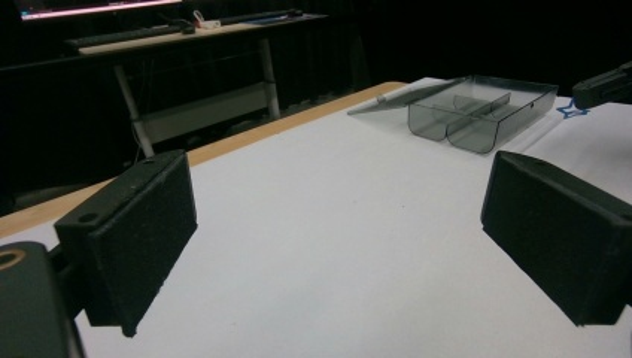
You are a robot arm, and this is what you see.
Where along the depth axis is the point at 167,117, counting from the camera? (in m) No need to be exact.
1.73 meters.

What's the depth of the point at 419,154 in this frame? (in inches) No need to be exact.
16 inches.

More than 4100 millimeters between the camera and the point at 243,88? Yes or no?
No.

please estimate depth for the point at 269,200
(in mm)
350 millimeters.

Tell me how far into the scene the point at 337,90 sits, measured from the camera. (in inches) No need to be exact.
100 inches.

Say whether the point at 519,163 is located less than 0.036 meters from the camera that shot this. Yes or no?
No.

